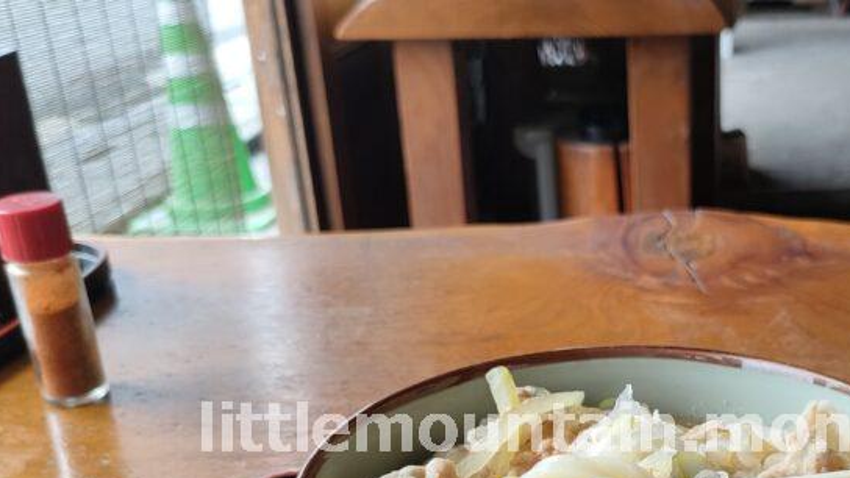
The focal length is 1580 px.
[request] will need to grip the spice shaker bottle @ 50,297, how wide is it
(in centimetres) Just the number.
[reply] 3.0
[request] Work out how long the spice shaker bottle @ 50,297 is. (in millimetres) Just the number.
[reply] 89
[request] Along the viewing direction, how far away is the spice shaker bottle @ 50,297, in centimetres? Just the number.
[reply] 63.9
